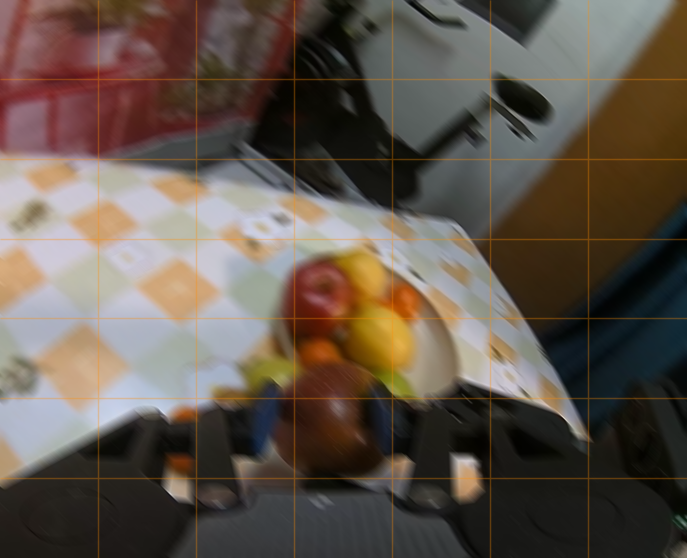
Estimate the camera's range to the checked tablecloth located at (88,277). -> 244 mm
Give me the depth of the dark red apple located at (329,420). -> 135 mm
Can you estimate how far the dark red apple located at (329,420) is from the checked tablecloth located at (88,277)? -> 239 mm
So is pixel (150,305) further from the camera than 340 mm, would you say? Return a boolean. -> false
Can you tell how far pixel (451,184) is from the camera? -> 1399 mm
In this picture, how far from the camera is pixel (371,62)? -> 1305 mm
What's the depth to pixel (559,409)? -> 437 mm
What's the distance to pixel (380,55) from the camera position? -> 1275 mm
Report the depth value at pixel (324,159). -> 1387 mm
